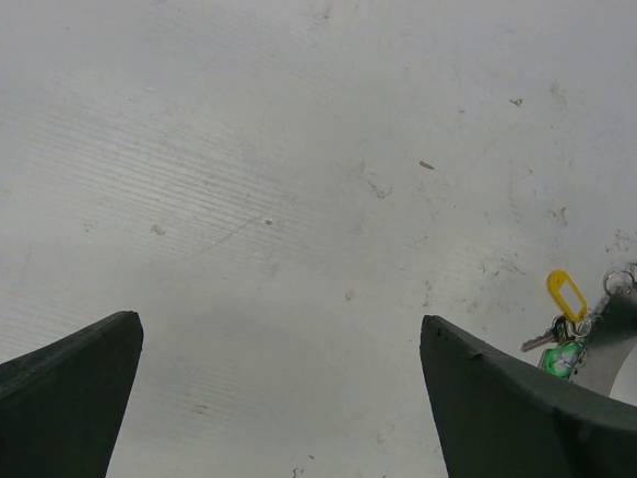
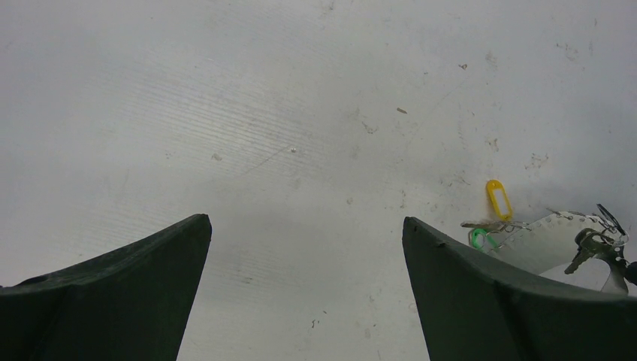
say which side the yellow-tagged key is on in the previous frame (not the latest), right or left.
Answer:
Right
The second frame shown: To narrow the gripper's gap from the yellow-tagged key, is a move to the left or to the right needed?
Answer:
Right
